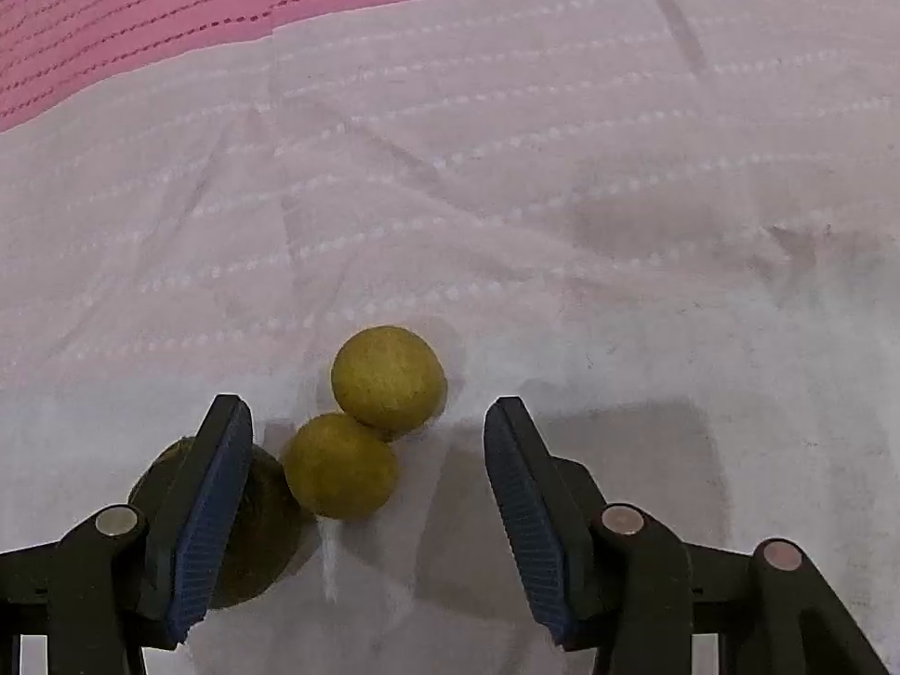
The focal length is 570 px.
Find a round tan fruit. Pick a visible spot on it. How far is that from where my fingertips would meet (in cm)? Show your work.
Where the fingertips would meet: at (371, 422), depth ≈ 12.9 cm
Round tan fruit: at (336, 461), depth ≈ 12.1 cm
Ahead = object depth - fingertip depth = 12.1 - 12.9 = -0.8 cm
Right of the fingertips ≈ -0.8 cm
Down from the fingertips ≈ 0.7 cm
Distance = sqrt(ahead^2 + right^2 + down^2) = sqrt((-0.8)^2 + (-0.8)^2 + 0.7^2) = 1.3 cm
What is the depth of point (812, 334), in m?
0.120
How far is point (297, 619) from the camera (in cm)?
12.5
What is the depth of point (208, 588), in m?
0.080
